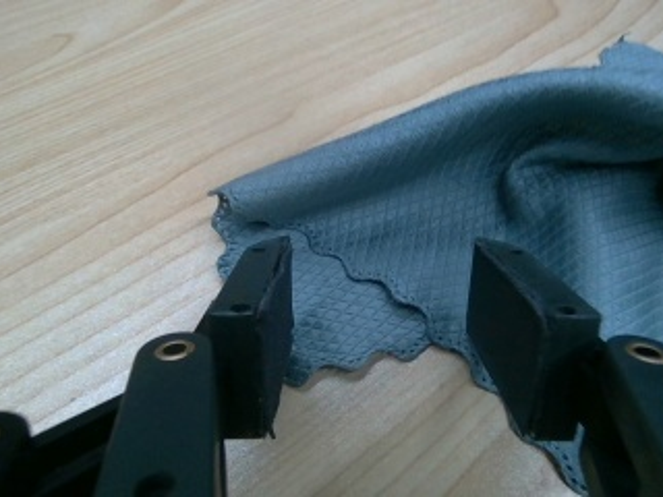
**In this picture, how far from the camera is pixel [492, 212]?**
~118mm

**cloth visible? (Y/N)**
Y

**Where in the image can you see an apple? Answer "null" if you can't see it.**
null

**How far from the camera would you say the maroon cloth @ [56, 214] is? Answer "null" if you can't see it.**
null

